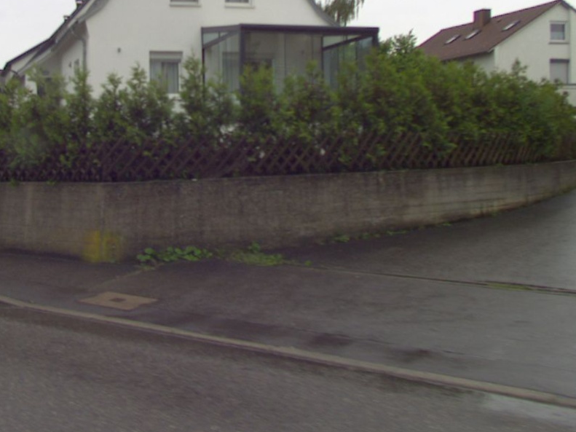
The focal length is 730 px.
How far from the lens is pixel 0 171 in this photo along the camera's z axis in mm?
10474

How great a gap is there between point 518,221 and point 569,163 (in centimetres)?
402

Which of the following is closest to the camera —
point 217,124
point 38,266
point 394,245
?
point 38,266

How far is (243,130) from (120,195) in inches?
85.8

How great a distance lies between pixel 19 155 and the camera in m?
9.89

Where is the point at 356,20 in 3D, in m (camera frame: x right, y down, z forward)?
(4.32, -12.24, 47.94)

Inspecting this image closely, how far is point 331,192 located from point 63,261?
396cm

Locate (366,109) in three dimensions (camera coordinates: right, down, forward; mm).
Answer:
(1145, -1569, 11323)

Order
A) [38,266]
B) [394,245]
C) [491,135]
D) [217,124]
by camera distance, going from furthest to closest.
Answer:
[491,135] → [394,245] → [217,124] → [38,266]

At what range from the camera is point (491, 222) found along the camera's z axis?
12.8 m

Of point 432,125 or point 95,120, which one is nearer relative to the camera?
point 95,120

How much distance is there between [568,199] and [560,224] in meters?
3.30

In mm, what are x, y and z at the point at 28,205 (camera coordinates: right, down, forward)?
(-3740, -128, 10116)

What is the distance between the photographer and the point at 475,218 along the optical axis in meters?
12.7

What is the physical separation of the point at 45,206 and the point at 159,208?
171cm

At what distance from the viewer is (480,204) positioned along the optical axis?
12.8 metres

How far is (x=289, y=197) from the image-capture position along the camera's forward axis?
10.5 meters

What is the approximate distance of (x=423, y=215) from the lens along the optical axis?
11.9 meters

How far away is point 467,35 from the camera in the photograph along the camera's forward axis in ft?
182

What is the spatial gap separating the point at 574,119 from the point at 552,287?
10058mm

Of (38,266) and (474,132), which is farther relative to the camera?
(474,132)

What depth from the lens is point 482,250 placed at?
10.5 meters

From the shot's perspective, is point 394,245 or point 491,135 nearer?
point 394,245
